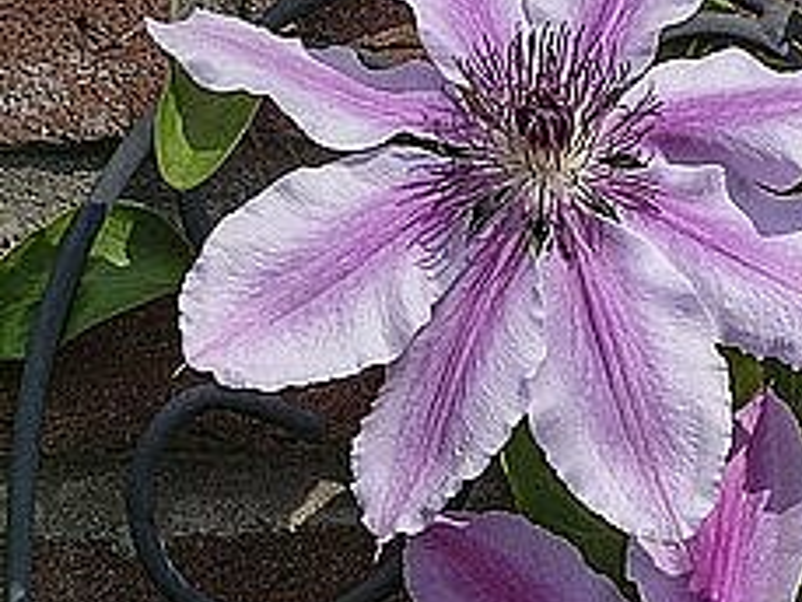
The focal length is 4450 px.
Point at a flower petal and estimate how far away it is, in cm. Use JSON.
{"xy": [632, 383], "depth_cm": 97.0}
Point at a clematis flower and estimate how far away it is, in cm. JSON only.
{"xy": [544, 208], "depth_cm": 99.5}
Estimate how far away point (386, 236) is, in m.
0.99
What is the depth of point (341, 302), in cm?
97.9
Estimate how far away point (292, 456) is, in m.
1.14
